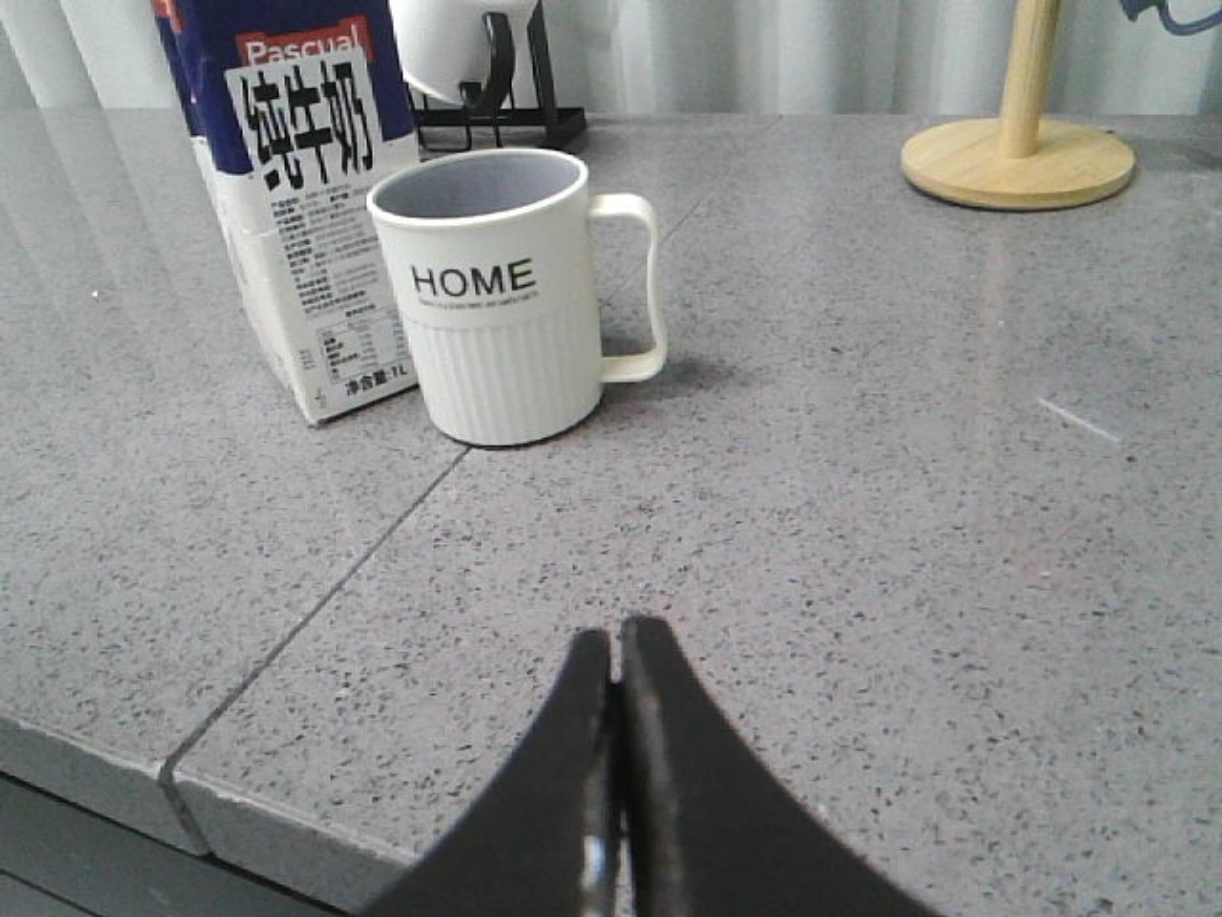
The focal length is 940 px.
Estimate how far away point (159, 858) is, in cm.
28.1
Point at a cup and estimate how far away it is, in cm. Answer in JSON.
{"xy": [485, 239], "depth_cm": 32.4}
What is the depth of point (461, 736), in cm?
26.1
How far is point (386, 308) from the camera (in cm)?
40.1
